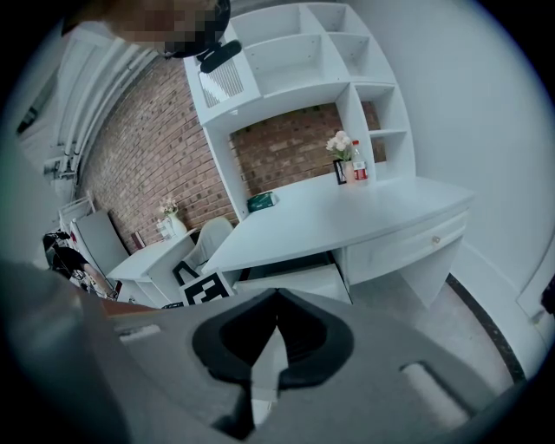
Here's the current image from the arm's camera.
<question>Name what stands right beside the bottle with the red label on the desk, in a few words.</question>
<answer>a vase of pale flowers</answer>
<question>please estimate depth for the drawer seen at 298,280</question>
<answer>39.0 centimeters</answer>
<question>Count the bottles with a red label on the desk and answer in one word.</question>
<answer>One</answer>
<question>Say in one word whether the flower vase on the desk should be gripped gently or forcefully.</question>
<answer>Gently</answer>
